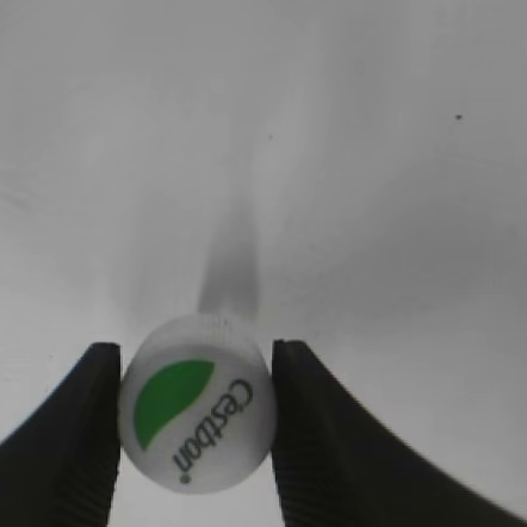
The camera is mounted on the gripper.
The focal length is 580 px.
<question>distance from camera to the cap? (Unit: mm)</question>
<answer>~108 mm</answer>
<question>need width of the cap
(Unit: mm)</question>
<answer>~30 mm</answer>
